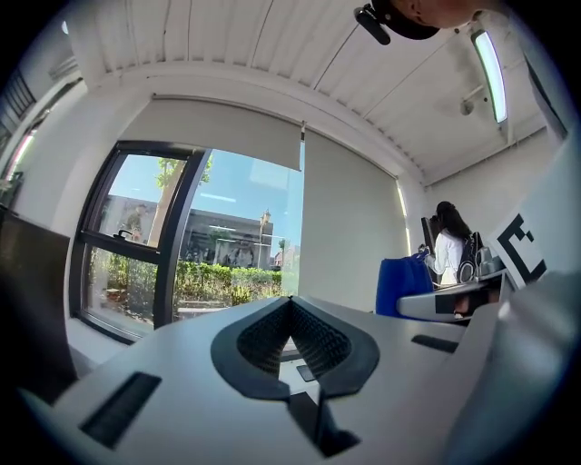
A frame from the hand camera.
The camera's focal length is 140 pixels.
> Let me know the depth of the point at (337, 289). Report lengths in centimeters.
107.6 cm.
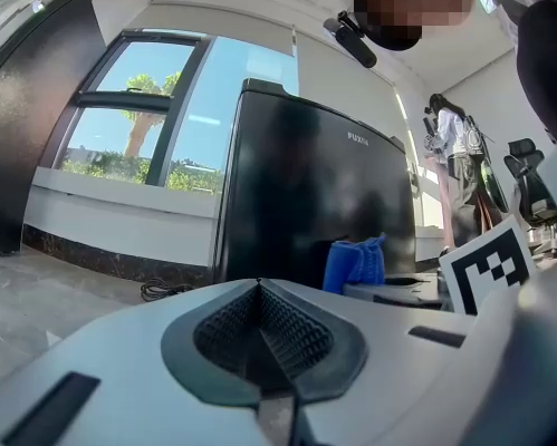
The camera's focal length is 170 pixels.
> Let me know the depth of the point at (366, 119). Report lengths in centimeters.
149.4 cm.
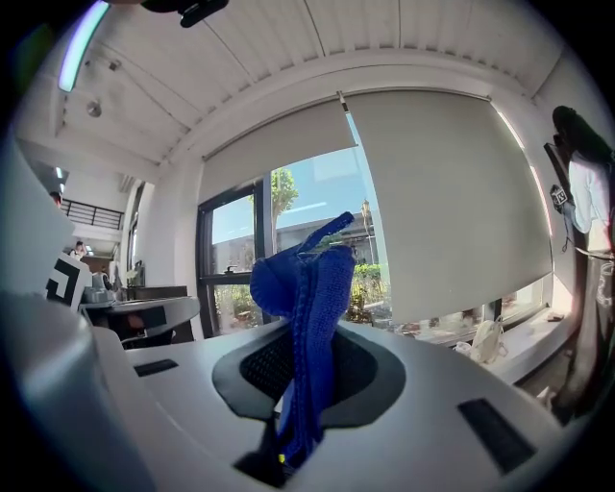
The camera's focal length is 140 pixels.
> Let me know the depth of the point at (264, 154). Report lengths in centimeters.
113.8 cm.
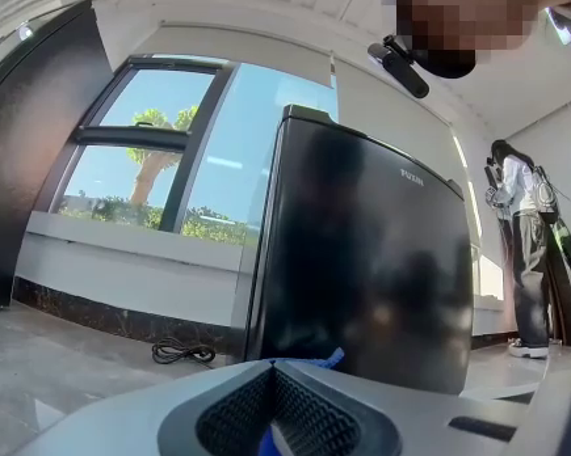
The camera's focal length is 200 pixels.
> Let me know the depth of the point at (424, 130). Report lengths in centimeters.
186.5 cm.
